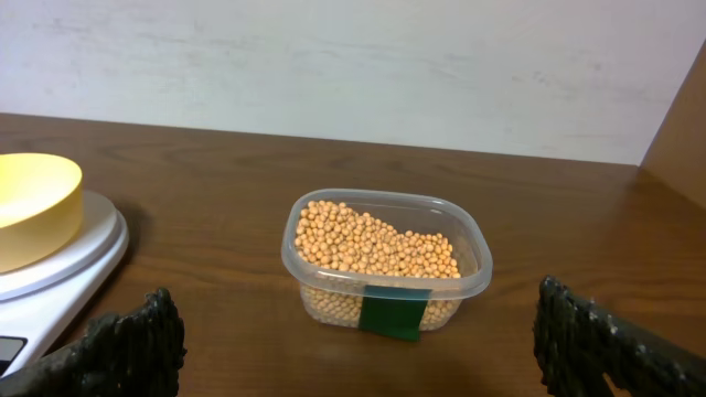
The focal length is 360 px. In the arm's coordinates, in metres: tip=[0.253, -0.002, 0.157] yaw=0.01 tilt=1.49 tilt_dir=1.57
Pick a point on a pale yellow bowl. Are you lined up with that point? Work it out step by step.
Pale yellow bowl: pixel (40, 176)
Going straight down, the gripper lands: below the picture
Offset right in the picture ≈ -0.265 m
Offset up in the picture ≈ 0.210 m
Picture right, in the arm's axes = (cos(yaw), sin(yaw)) = (cos(0.01), sin(0.01)) = (1.000, 0.010)
Picture up, in the arm's axes = (-sin(yaw), cos(yaw)) = (-0.010, 1.000)
Move = offset right × picture right + offset up × picture up = -0.265 × (1.000, 0.010) + 0.210 × (-0.010, 1.000) = (-0.267, 0.207) m
Target = tip + move = (0.253, -0.002) + (-0.267, 0.207) = (-0.014, 0.205) m
Distance to move = √((-0.267)² + 0.207²) = 0.338 m
Lined up (within 0.02 m)? 0.338 ≥ 0.02, so no
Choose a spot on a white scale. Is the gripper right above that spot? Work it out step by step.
White scale: pixel (47, 288)
Going straight down, the gripper lands: below the picture
Offset right in the picture ≈ -0.219 m
Offset up in the picture ≈ 0.133 m
Picture right, in the arm's axes = (cos(yaw), sin(yaw)) = (cos(0.01), sin(0.01)) = (1.000, 0.010)
Picture up, in the arm's axes = (-sin(yaw), cos(yaw)) = (-0.010, 1.000)
Move = offset right × picture right + offset up × picture up = -0.219 × (1.000, 0.010) + 0.133 × (-0.010, 1.000) = (-0.220, 0.131) m
Target = tip + move = (0.253, -0.002) + (-0.220, 0.131) = (0.033, 0.129) m
Distance to move = √((-0.220)² + 0.131²) = 0.256 m
Lined up (within 0.02 m)? 0.256 ≥ 0.02, so no
